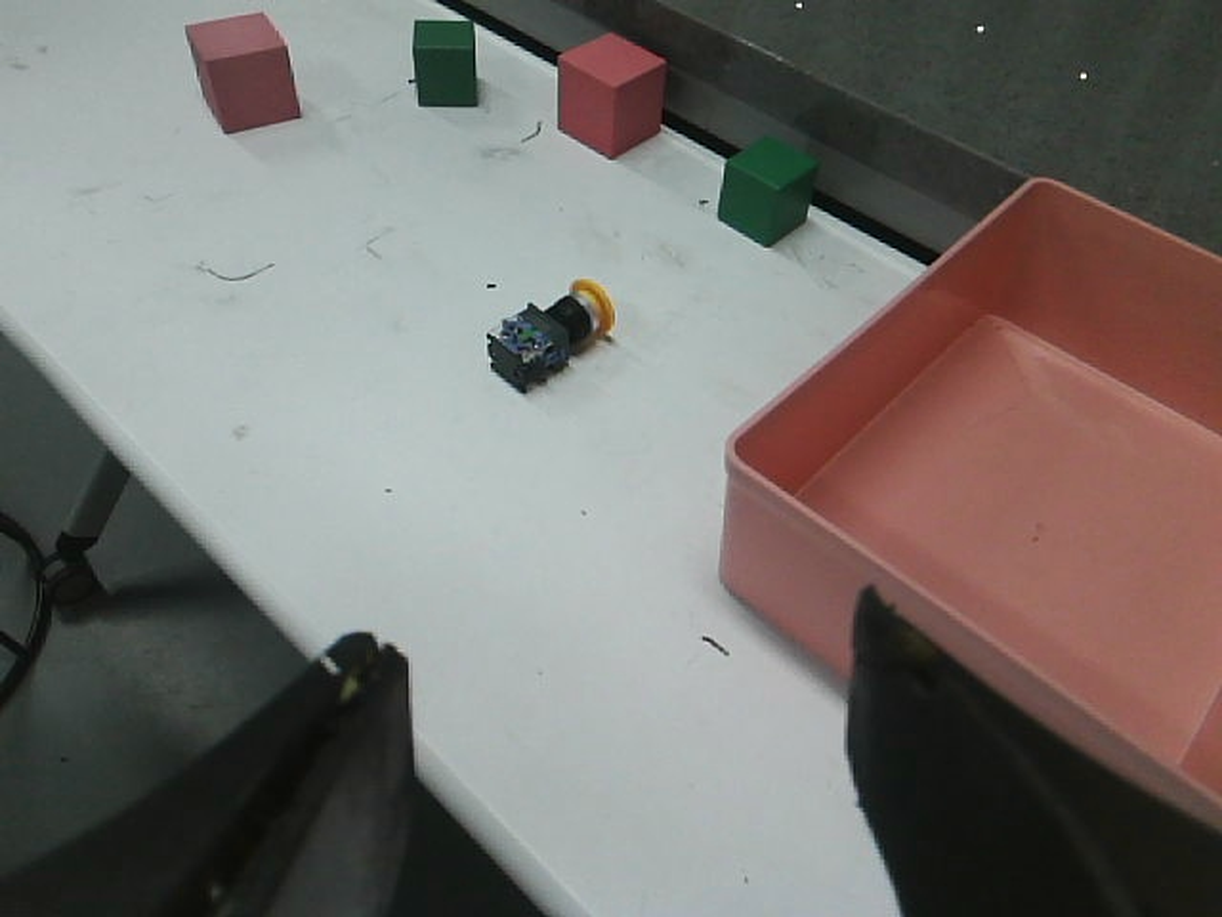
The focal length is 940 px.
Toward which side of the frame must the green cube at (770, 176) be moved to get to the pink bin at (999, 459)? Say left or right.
right
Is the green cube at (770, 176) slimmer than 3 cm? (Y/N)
N
